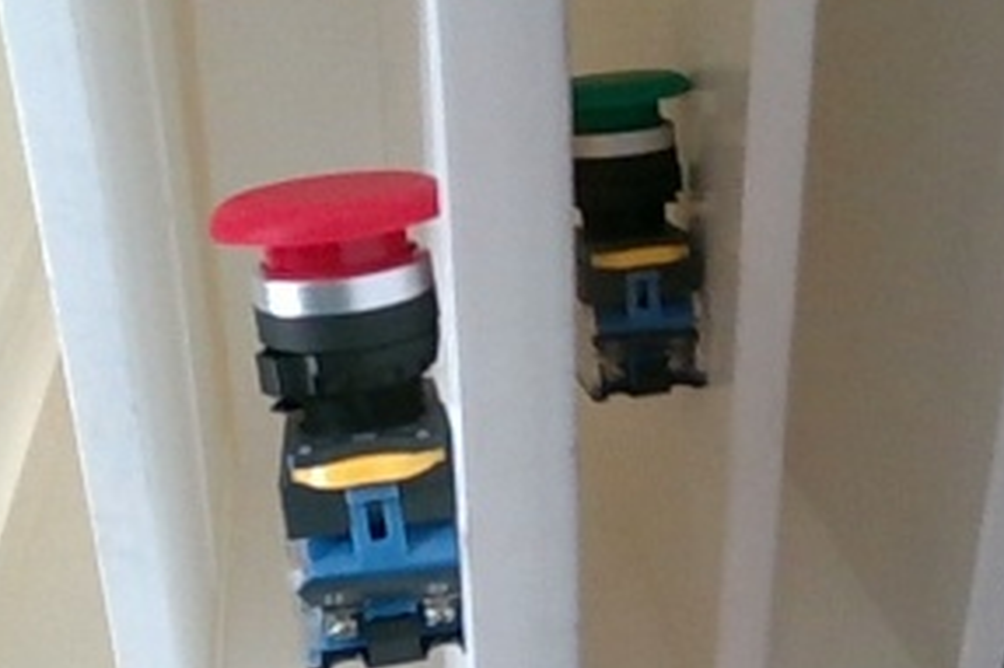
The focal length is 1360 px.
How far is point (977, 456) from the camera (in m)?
0.328
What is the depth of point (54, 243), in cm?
24.1
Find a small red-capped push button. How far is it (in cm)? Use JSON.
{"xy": [327, 222], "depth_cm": 21.3}
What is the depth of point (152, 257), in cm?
27.4
